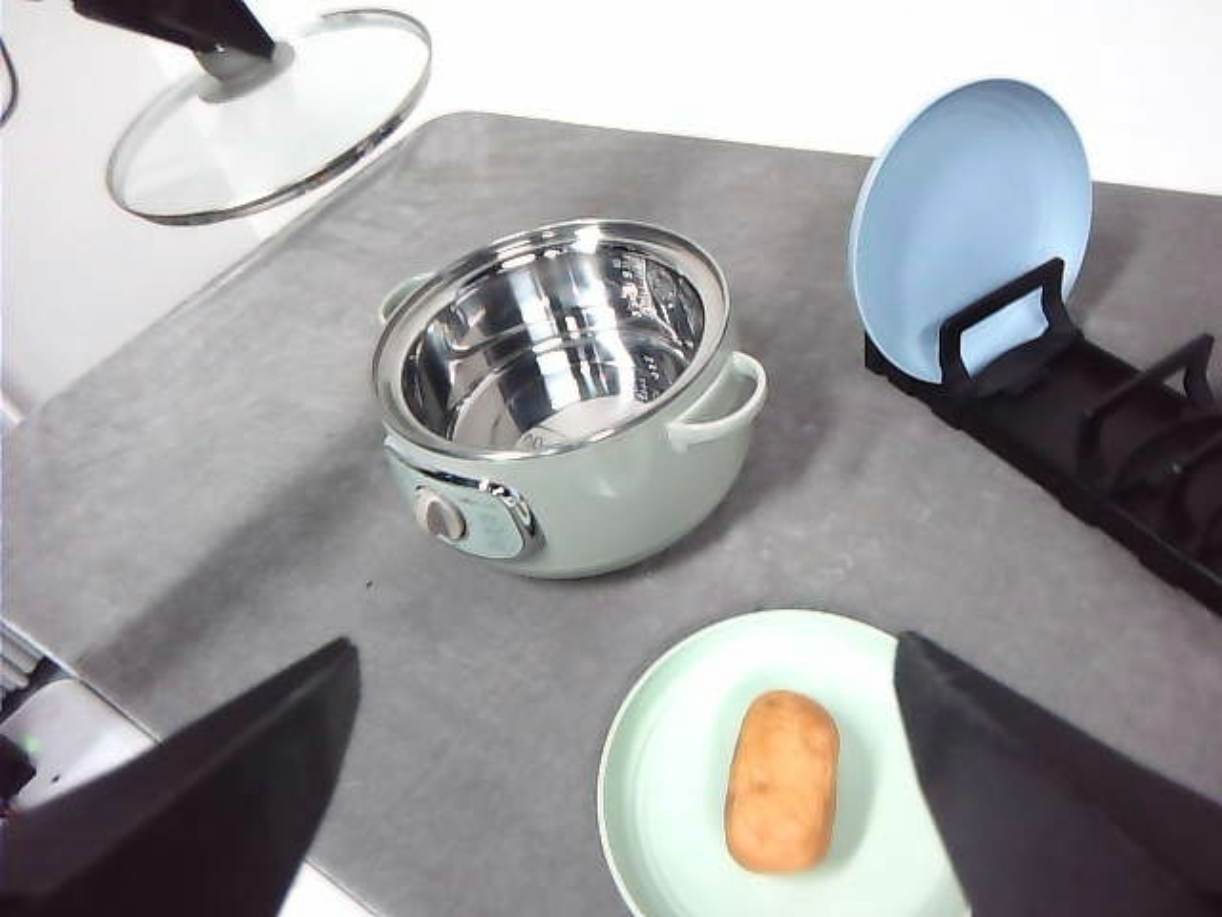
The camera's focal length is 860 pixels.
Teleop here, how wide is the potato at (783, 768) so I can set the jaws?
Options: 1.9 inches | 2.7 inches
1.9 inches

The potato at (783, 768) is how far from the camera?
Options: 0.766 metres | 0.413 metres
0.413 metres

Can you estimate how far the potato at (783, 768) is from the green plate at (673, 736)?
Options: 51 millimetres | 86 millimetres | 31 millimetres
86 millimetres

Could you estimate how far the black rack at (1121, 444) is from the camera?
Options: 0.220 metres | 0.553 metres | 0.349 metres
0.553 metres

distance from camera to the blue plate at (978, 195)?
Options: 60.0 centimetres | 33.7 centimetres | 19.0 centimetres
60.0 centimetres

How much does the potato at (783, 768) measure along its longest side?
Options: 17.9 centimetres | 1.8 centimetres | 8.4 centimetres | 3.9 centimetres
8.4 centimetres

